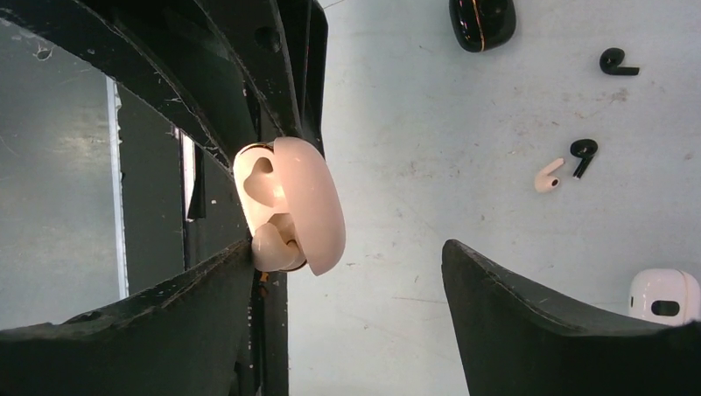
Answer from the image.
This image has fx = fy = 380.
Along the camera's viewing axis, the point at (663, 228) is 29.9 cm out.
The camera sees the point at (437, 297) at a depth of 32.5 cm.
From the viewpoint of this photo, the point at (94, 134) is 33.9 cm away.
The z-distance from the camera to the point at (647, 38) is 28.7 cm.
Of the point at (178, 391) and the point at (203, 247), the camera is farther from the point at (203, 247).
The depth at the point at (557, 218) is 30.7 cm.
